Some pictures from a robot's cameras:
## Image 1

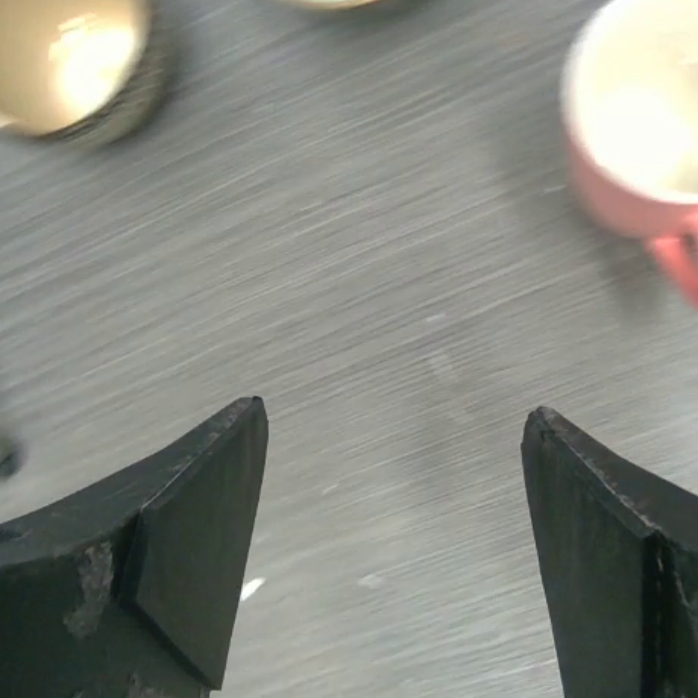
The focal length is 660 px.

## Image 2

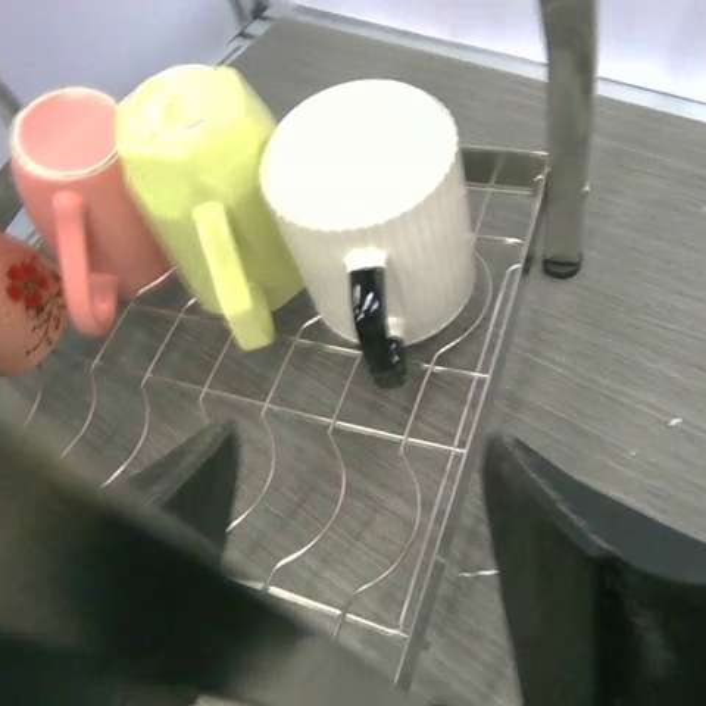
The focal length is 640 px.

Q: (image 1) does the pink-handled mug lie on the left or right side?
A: Right
